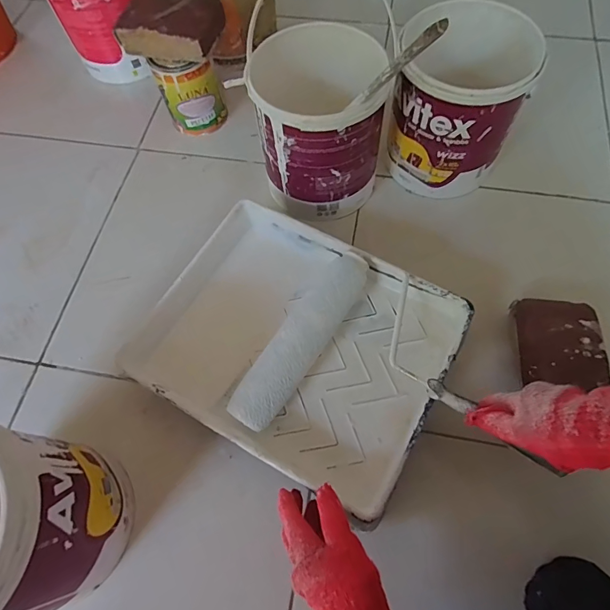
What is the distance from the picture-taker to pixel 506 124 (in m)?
0.536

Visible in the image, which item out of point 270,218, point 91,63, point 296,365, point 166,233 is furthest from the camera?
point 91,63

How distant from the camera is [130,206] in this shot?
2.246 ft

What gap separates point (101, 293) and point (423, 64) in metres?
0.613

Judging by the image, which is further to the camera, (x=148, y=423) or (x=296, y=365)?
(x=148, y=423)

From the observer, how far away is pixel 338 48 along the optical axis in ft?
1.820

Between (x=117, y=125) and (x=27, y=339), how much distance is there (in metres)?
0.439

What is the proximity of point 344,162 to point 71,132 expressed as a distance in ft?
1.844

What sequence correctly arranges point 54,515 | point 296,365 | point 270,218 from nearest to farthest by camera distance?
point 54,515, point 296,365, point 270,218

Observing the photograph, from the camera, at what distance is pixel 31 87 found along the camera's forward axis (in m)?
0.843

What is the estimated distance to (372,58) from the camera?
56.0cm

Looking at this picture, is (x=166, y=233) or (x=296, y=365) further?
(x=166, y=233)

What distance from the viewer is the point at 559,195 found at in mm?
639

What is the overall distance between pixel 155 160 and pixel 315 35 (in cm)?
34.4

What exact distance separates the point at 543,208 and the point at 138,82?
0.781 metres

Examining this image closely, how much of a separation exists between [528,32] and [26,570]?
30.85 inches

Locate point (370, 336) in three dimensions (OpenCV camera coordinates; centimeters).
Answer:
(8.5, 4.1, 52.1)

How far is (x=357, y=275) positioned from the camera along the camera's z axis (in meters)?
0.501

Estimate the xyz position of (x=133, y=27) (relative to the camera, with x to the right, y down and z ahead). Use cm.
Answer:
(-24.6, -39.8, 60.3)

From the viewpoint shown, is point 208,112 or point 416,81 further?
point 208,112

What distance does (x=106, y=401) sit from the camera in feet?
1.736

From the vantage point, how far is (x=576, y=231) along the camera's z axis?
2.079 feet

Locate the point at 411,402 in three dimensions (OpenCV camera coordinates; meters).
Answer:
(0.127, 0.116, 0.475)
